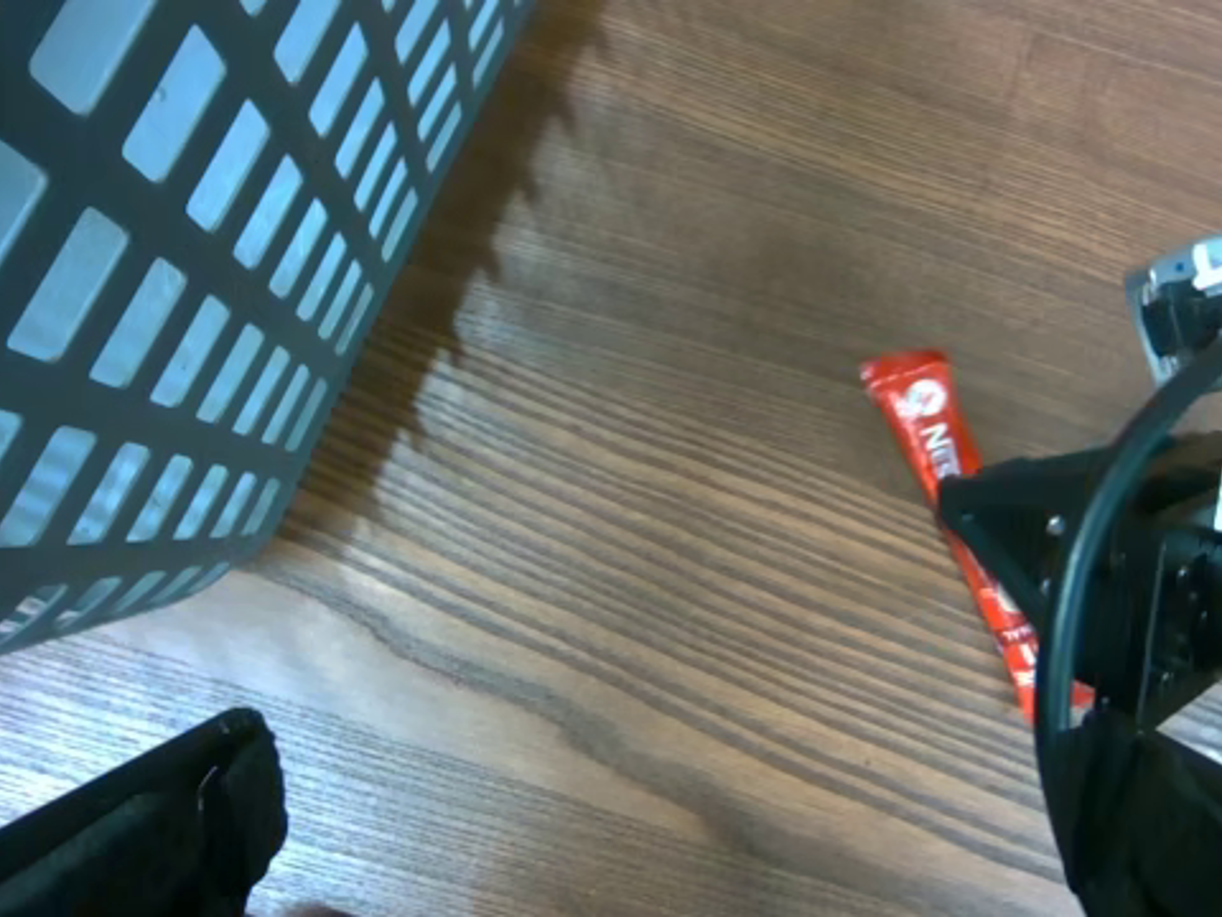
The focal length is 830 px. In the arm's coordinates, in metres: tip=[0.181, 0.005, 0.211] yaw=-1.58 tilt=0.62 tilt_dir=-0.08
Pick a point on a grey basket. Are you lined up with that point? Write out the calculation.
Grey basket: at (154, 164)
Where the gripper would land, going straight down: (646, 641)
Gap right in the image ~ -0.094 m
Gap up in the image ~ 0.094 m
Image right, in the arm's axes = (cos(yaw), sin(yaw)) = (cos(-1.58), sin(-1.58)) = (-0.009, -1.000)
Image up, in the arm's axes = (-sin(yaw), cos(yaw)) = (1.000, -0.009)
Move = gap right * image right + gap up * image up = -0.094 * (-0.009, -1.000) + 0.094 * (1.000, -0.009) = (0.095, 0.093) m
Target = tip + move = (0.181, 0.005) + (0.095, 0.093) = (0.276, 0.098) m
Length of the move = sqrt(0.095**2 + 0.093**2) = 0.133 m
Lined up (within 0.02 m)? 0.133 >= 0.02, so no
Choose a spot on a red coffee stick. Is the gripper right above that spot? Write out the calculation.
Red coffee stick: at (907, 378)
Where the gripper would land, going straight down: (646, 641)
Gap right in the image ~ 0.102 m
Gap up in the image ~ 0.104 m
Image right, in the arm's axes = (cos(yaw), sin(yaw)) = (cos(-1.58), sin(-1.58)) = (-0.009, -1.000)
Image up, in the arm's axes = (-sin(yaw), cos(yaw)) = (1.000, -0.009)
Move = gap right * image right + gap up * image up = 0.102 * (-0.009, -1.000) + 0.104 * (1.000, -0.009) = (0.103, -0.103) m
Target = tip + move = (0.181, 0.005) + (0.103, -0.103) = (0.284, -0.098) m
Length of the move = sqrt(0.103**2 + (-0.103)**2) = 0.146 m
Lined up (within 0.02 m)? 0.146 >= 0.02, so no
